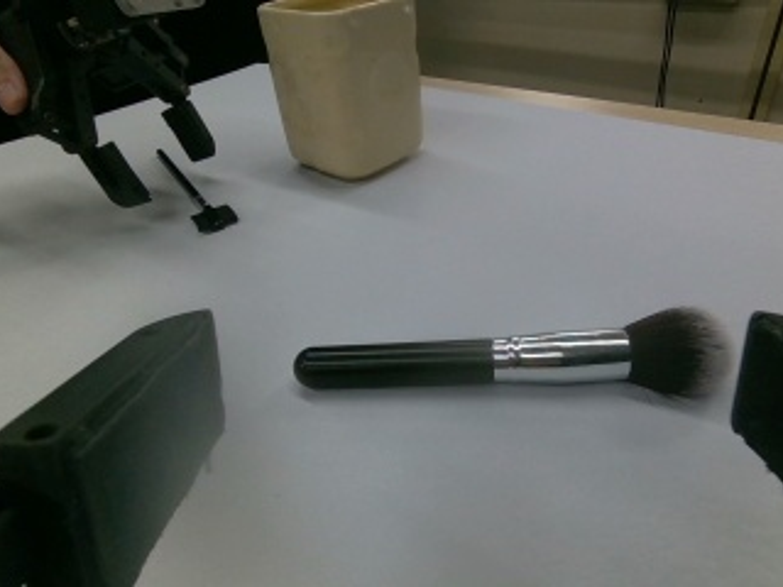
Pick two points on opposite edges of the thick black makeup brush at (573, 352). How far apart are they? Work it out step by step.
Real size ≈ 15.8 cm
Endpoints: (299, 352), (725, 352)
Size in the image = 725 − 299 = 426 px
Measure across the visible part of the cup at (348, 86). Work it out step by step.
Real size ≈ 9.5 cm
Endpoints: (277, 93), (418, 81)
Size in the image = √((418 − 277)² + (93 − 81)²) = 142 px
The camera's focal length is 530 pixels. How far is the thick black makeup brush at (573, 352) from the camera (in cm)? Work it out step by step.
Depth = focal length × real size ÷ size in the image = 530 × 15.8 ÷ 426 = 19.7 cm
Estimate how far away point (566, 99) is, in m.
0.546
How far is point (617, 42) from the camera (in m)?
1.375
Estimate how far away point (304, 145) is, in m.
0.371
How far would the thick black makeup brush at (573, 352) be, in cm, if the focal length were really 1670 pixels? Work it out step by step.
Depth = focal length × real size ÷ size in the image = 1670 × 15.8 ÷ 426 = 61.9 cm
